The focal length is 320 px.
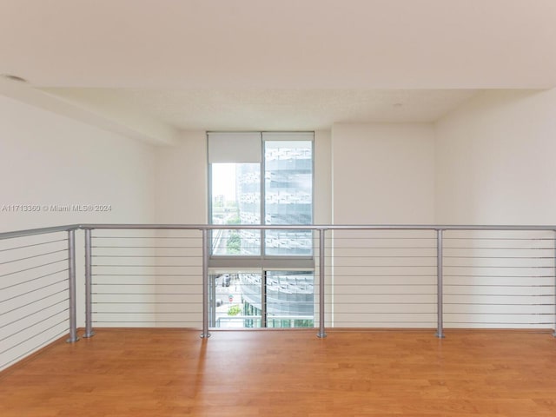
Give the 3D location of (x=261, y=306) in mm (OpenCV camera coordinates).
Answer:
(-252, 1532, 5094)

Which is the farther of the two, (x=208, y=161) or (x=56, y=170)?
(x=208, y=161)

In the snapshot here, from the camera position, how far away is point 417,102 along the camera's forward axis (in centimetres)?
346

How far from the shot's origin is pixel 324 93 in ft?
10.6

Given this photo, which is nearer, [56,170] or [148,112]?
[56,170]

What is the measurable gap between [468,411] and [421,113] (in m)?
3.29

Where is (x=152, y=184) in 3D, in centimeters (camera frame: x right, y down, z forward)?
(-190, -36, 493)

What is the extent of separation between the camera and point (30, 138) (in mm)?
2594

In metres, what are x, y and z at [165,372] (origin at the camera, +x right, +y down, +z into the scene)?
(-0.61, 0.89, 1.77)

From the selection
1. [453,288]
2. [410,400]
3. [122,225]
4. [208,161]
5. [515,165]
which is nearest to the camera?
[410,400]

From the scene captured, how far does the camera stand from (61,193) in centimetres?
293

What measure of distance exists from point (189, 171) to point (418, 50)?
3.90m

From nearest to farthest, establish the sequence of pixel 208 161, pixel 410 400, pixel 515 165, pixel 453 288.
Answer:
1. pixel 410 400
2. pixel 515 165
3. pixel 453 288
4. pixel 208 161

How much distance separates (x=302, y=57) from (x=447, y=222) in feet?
9.94

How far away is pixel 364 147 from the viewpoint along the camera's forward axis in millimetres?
4395

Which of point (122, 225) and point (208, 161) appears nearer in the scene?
point (122, 225)

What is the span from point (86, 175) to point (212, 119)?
168cm

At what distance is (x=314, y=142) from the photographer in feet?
16.2

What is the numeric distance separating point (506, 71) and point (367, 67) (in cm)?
86

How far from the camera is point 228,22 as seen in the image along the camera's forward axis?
1464 millimetres

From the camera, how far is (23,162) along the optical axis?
2512mm

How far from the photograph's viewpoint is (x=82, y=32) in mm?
1547

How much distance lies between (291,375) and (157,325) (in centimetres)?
379
